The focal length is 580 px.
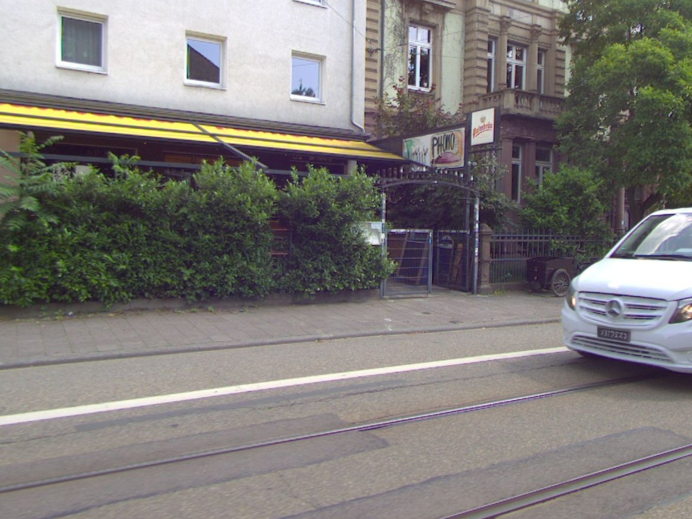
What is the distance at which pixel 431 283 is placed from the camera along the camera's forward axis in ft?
47.3

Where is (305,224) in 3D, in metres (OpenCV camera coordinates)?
(-0.78, -0.66, 11.16)

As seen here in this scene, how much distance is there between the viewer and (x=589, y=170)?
1563 cm

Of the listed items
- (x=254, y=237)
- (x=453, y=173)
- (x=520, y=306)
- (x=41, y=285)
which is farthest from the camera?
(x=453, y=173)

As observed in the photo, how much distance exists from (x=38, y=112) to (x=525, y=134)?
49.7 feet

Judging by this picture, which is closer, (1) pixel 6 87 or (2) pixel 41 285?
(2) pixel 41 285

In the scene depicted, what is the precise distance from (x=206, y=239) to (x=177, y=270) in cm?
72

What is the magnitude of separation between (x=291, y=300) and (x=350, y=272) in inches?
51.9

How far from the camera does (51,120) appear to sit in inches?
466

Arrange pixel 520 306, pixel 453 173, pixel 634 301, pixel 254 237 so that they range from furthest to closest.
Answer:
pixel 453 173, pixel 520 306, pixel 254 237, pixel 634 301

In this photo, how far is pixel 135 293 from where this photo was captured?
390 inches

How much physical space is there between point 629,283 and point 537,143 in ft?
49.6

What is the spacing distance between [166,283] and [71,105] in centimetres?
635

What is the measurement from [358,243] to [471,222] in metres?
3.21

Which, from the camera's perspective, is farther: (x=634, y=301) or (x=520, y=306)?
(x=520, y=306)

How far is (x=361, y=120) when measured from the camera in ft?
61.4

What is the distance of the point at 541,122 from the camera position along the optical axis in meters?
20.3

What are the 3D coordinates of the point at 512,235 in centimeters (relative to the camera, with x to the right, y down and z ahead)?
(465, -66, 1619)

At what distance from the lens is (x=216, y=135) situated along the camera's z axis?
13.1m

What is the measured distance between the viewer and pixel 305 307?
10.5 m

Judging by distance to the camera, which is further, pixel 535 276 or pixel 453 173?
pixel 535 276

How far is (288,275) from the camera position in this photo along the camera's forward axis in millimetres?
11230

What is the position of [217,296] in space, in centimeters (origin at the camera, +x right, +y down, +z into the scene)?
(-233, 64, 1056)
